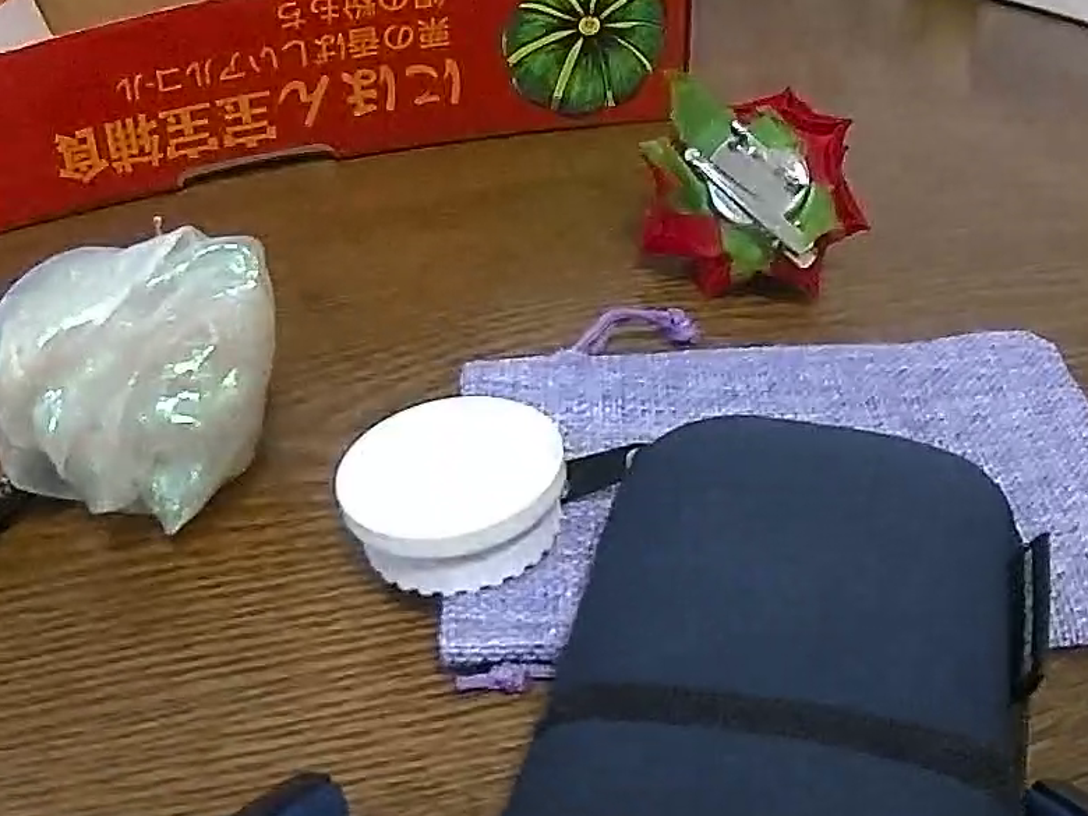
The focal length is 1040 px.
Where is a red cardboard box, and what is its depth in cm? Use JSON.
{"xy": [272, 94], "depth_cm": 32.5}
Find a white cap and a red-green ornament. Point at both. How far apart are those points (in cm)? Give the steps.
White cap: pixel (449, 498), depth ≈ 17.8 cm
Red-green ornament: pixel (753, 191), depth ≈ 26.1 cm
Offset across the image ≈ 10.2 cm
Depth offset = 26.1 − 17.8 = 8.3 cm
Total distance = √(offset across the image² + depth offset²) = √(10.2² + 8.3²) = 13.2 cm
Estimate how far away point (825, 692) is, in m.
0.144
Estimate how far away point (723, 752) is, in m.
0.137
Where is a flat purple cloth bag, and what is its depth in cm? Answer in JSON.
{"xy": [914, 401], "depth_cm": 23.0}
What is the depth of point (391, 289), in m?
0.278
